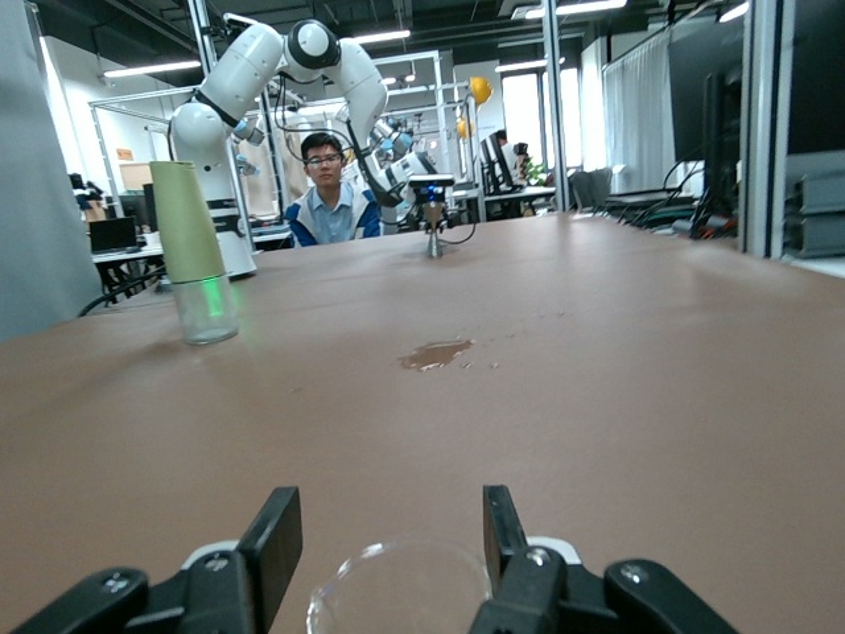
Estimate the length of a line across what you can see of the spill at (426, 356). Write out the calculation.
Real size ≈ 7.1 cm
Endpoints: (401, 362), (468, 348)
Size in the image = √((468 − 401)² + (362 − 348)²) = 68 px
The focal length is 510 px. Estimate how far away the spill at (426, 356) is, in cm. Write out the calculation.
Depth = focal length × real size ÷ size in the image = 510 × 7.1 ÷ 68 = 53.2 cm
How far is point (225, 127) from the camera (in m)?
1.15
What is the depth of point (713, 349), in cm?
43.6
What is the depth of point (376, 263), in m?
1.20
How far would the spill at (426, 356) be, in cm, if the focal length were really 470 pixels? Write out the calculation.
Depth = focal length × real size ÷ size in the image = 470 × 7.1 ÷ 68 = 49.1 cm
